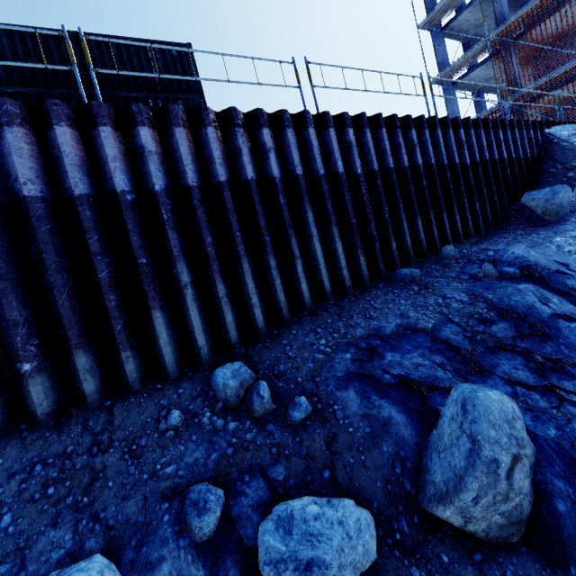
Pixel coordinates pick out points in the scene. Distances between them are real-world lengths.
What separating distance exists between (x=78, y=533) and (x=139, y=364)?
1.83 meters

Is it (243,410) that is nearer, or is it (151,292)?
(243,410)

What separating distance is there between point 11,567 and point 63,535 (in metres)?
0.38

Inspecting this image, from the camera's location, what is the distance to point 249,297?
4820mm

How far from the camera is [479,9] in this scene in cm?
2028

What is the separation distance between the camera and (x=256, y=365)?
4.36 metres

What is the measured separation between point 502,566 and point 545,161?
1180 centimetres

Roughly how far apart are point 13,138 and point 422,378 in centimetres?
598

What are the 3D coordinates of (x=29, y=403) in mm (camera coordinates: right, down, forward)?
(-3150, 1408, 3506)

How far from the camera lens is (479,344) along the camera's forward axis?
4.26 meters

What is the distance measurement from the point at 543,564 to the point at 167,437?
3601mm

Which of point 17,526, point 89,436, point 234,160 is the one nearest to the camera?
point 17,526

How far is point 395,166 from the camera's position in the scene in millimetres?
6781

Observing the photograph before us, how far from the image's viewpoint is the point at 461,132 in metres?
7.82

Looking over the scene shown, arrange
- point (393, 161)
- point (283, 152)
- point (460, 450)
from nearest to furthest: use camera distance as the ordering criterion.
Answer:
point (460, 450) < point (283, 152) < point (393, 161)

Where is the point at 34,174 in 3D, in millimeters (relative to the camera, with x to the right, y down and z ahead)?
(-3208, -1442, 3646)

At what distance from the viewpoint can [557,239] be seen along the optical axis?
250 inches

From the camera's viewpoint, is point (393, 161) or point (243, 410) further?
point (393, 161)

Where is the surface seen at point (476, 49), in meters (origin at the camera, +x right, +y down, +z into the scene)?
(11.92, -15.10, 18.20)

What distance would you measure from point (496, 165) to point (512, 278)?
17.4 feet

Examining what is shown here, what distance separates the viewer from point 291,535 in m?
2.24

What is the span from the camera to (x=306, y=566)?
2.11m

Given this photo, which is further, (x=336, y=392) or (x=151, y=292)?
(x=151, y=292)
